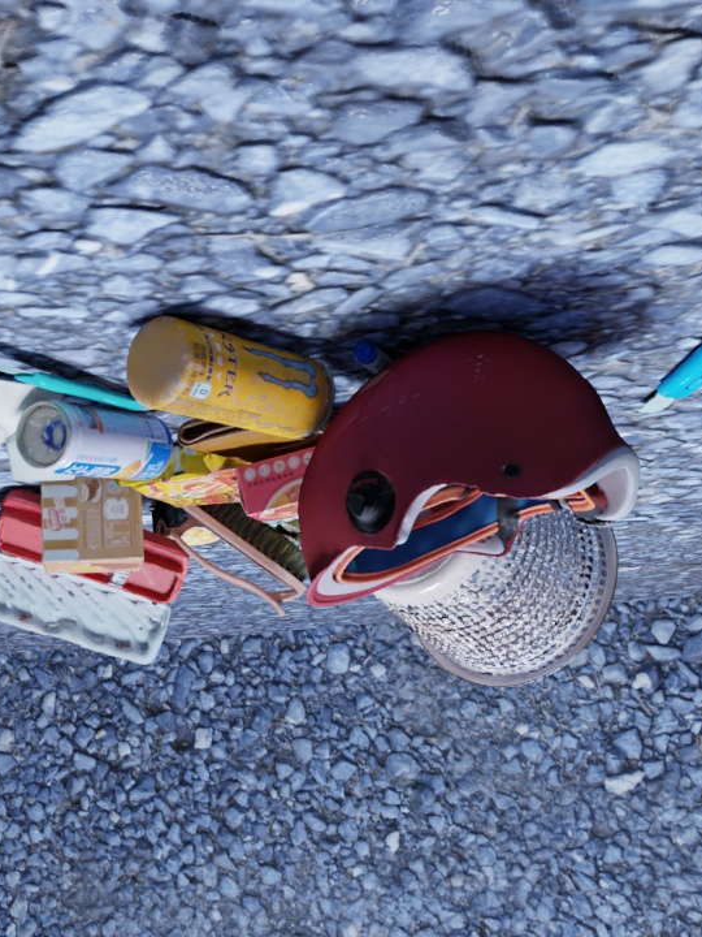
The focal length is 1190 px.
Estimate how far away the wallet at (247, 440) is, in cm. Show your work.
Endpoints: (177, 428), (314, 444)
Actual size ≈ 11.4 cm
Size in the image = sqrt((314 - 177)^2 + (444 - 428)^2) = 138 px
Distance from the camera = focal length * actual size / size in the image = 1190 * 11.4 / 138 = 98.3 cm
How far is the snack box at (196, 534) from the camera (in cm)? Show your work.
Endpoints: (150, 518), (219, 539)
Actual size ≈ 7.8 cm
Size in the image = sqrt((219 - 150)^2 + (539 - 518)^2) = 72 px
Distance from the camera = focal length * actual size / size in the image = 1190 * 7.8 / 72 = 128.9 cm
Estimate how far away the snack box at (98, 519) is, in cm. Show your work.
Endpoints: (41, 525), (142, 525)
Actual size ≈ 9.7 cm
Size in the image = 142 - 41 = 101 px
Distance from the camera = focal length * actual size / size in the image = 1190 * 9.7 / 101 = 114.3 cm
